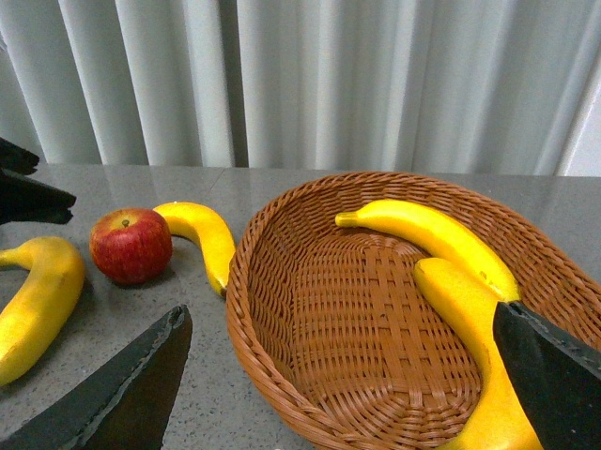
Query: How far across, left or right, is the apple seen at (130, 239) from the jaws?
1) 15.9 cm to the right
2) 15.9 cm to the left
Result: 2)
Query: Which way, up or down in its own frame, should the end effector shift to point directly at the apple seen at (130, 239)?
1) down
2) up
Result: 1)
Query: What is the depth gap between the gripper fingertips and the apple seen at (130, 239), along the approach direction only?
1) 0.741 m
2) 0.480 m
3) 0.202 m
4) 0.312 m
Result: 3)
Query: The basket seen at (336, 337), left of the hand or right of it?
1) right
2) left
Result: 1)
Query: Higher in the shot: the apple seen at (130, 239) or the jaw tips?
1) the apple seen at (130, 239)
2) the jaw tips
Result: 1)
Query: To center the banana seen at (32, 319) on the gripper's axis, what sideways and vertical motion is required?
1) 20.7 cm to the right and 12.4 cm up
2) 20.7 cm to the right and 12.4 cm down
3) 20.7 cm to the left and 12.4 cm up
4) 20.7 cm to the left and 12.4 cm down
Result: 4)
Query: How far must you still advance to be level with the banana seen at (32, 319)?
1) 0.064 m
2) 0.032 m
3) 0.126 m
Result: 3)
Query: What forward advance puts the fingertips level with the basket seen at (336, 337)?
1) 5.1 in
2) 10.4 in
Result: 1)
